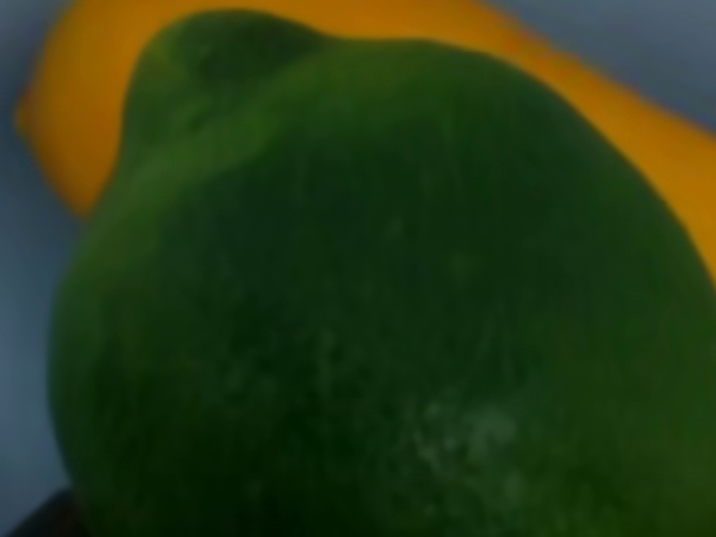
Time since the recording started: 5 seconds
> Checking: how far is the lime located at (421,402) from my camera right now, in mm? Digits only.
86
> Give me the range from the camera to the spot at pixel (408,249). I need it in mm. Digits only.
90
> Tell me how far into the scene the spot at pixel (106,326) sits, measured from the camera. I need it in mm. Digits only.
95
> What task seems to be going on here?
The robot or gripper seems to be reaching towards or handling fruit-like objects, though the exact task isn't clear.
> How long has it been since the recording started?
It has been 5 seconds since the recording started.
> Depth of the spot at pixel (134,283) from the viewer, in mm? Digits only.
95
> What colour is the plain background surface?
It is a dull blue-grey.
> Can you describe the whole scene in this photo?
A rounded green object that looks like a lime or similar fruit fills most of the view, very close to the camera. Behind it is a smooth yellow-orange object, also fruit-like, on a plain blue-grey surface. The picture is rather dark and blurry.
